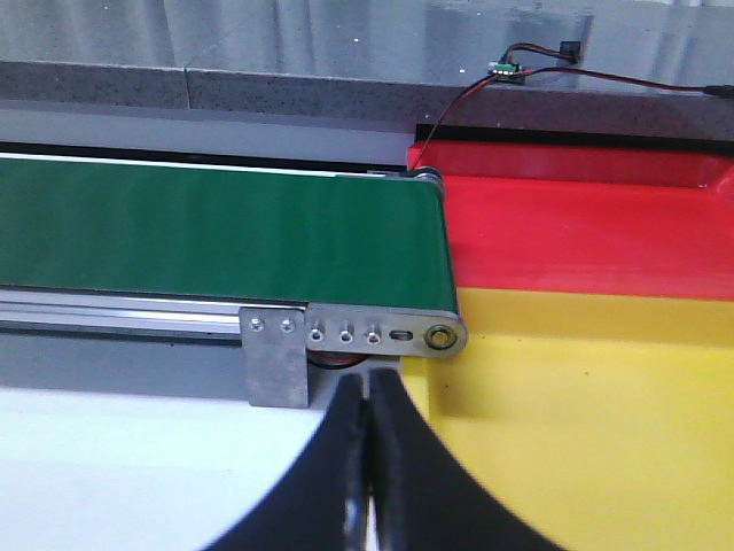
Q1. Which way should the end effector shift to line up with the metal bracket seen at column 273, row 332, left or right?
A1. left

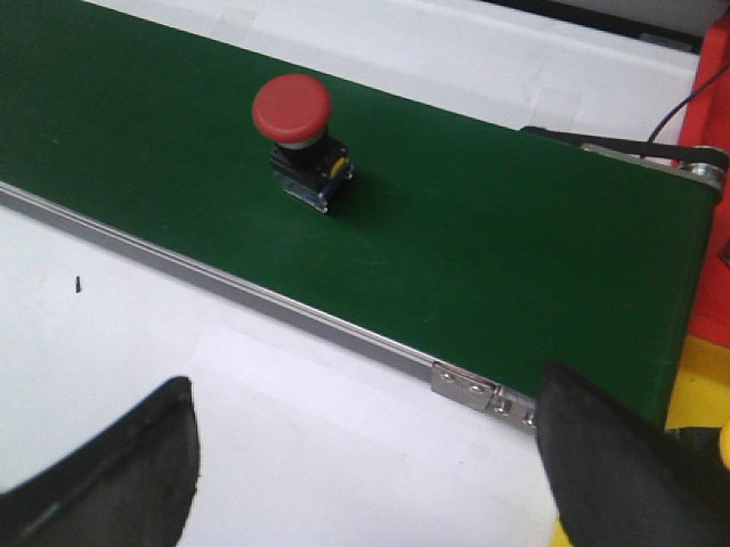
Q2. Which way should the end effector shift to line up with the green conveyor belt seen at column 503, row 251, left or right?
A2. right

